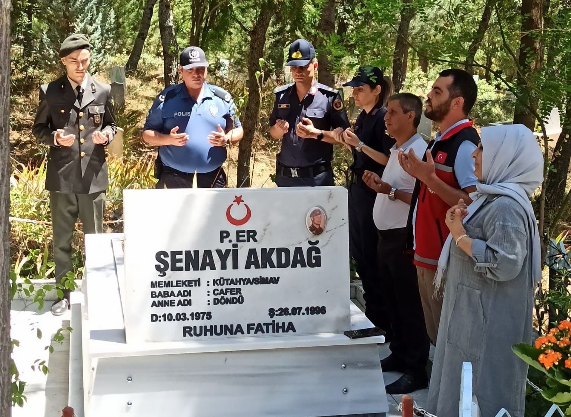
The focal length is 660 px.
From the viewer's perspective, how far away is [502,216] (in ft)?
9.18

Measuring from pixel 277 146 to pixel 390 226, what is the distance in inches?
312

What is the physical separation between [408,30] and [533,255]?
7.72 m

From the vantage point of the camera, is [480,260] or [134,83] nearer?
[480,260]

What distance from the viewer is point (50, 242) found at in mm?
6418

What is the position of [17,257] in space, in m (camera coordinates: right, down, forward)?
(-2.60, 0.47, 6.36)

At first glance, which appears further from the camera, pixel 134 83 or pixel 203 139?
pixel 134 83

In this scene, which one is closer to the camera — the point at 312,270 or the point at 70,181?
the point at 312,270

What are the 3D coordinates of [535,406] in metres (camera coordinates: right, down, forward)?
(1.34, 1.06, 3.51)

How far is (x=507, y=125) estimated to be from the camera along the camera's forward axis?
2.92 m

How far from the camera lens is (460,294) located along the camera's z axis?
121 inches

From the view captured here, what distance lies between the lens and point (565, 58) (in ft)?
14.3

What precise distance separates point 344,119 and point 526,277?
8.36ft

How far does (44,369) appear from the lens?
319 centimetres

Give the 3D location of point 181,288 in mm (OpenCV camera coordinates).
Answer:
(-507, 392, 3209)

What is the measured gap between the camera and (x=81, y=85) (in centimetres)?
522

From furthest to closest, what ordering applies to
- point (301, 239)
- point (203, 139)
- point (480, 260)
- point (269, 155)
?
point (269, 155)
point (203, 139)
point (301, 239)
point (480, 260)

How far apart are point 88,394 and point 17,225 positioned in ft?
11.9

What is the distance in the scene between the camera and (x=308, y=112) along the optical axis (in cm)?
517

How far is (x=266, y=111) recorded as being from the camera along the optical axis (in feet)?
43.6

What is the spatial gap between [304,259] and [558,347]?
1.28 meters

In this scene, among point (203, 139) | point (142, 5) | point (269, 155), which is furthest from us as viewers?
point (142, 5)

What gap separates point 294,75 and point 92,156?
1.74 meters
